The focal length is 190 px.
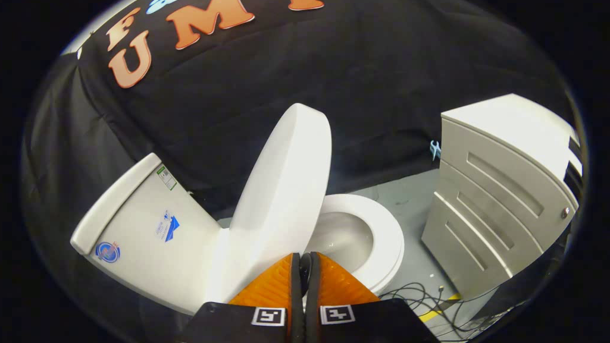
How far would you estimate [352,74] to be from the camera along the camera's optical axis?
0.814 m

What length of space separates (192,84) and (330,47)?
684mm

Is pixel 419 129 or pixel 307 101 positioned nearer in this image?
pixel 307 101

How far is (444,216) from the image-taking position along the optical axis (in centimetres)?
48.3

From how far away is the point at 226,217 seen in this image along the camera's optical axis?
1249 millimetres

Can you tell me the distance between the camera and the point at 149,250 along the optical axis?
273 mm

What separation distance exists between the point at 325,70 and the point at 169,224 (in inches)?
35.94

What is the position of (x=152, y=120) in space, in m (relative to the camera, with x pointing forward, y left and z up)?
(0.798, 0.842, 0.331)

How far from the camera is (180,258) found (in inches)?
13.63

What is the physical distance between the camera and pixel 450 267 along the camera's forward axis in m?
0.451

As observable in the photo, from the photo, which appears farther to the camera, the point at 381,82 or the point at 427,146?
the point at 427,146

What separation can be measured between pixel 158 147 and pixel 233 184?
21.30 inches

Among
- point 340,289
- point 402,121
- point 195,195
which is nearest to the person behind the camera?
point 340,289

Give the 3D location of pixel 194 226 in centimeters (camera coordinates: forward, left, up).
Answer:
(46.3, 31.0, -17.5)

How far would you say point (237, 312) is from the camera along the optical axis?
59 mm

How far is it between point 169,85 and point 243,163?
2.137ft

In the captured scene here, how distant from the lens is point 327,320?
0.058 meters

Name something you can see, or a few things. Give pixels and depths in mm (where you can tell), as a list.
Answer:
- tank (146,235): 286 mm
- toilet lid (282,187)
